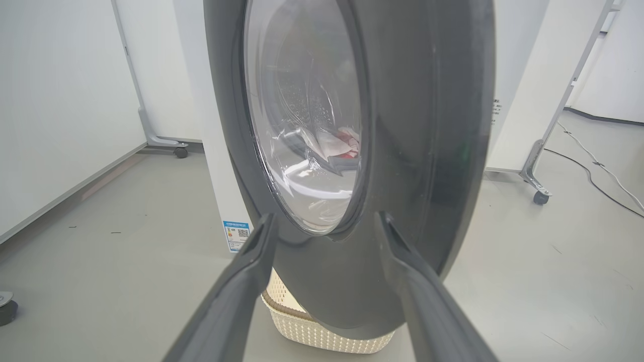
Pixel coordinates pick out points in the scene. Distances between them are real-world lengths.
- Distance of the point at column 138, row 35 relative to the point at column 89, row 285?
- That's roughly 90.9 cm.
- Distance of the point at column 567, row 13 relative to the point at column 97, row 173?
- That's roughly 171.5 cm.
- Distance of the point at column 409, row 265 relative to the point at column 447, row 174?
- That's roughly 4.4 cm.
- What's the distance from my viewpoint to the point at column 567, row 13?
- 74.4 cm.
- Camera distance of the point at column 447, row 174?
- 10.0 cm from the camera.
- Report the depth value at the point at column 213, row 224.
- The depth is 79.0 cm.
